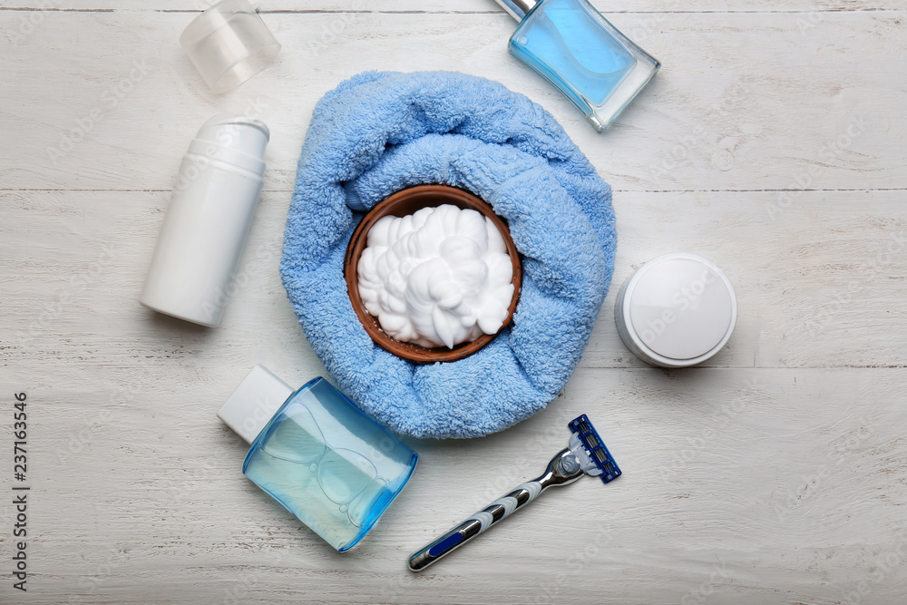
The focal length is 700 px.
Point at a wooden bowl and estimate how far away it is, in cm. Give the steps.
Location: (404, 209)
Endpoints: (414, 361), (431, 185)
Apparent span = √((431 - 414)² + (361 - 185)²) = 177 px
Physical span ≈ 9.8 cm
Distance from the camera = focal length · physical span / apparent span = 700 · 9.8 / 177 = 38.8 cm
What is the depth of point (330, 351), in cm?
39.5
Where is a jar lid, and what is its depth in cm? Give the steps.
Location: (677, 310)
Endpoints: (618, 330), (733, 291)
Apparent span = √((733 - 618)² + (330 - 291)²) = 121 px
Physical span ≈ 6.9 cm
Distance from the camera = focal length · physical span / apparent span = 700 · 6.9 / 121 = 39.9 cm
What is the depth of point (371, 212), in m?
0.384
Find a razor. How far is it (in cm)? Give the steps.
Location: (505, 506)
Endpoints: (409, 568), (603, 443)
Apparent span = √((603 - 409)² + (568 - 443)²) = 231 px
Physical span ≈ 14.2 cm
Distance from the camera = focal length · physical span / apparent span = 700 · 14.2 / 231 = 43.0 cm
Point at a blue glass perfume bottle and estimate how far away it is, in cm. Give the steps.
Location: (317, 454)
Endpoints: (236, 389), (385, 509)
Apparent span = √((385 - 236)² + (509 - 389)²) = 191 px
Physical span ≈ 11.4 cm
Distance from the camera = focal length · physical span / apparent span = 700 · 11.4 / 191 = 41.8 cm
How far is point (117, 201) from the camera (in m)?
0.442
